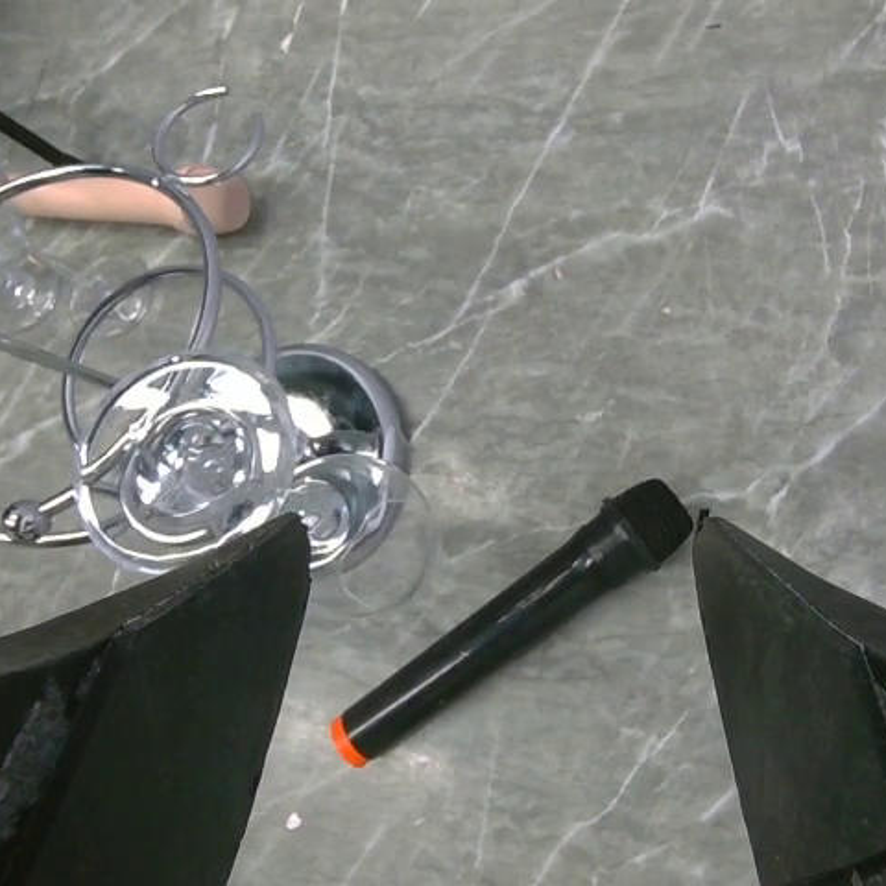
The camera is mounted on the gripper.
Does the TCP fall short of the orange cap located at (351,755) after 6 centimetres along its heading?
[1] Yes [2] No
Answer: 2
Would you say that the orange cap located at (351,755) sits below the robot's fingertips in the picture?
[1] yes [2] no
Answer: 1
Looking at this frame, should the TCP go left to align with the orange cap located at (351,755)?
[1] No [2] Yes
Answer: 2
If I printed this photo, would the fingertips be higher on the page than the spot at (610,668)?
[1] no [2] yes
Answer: 2
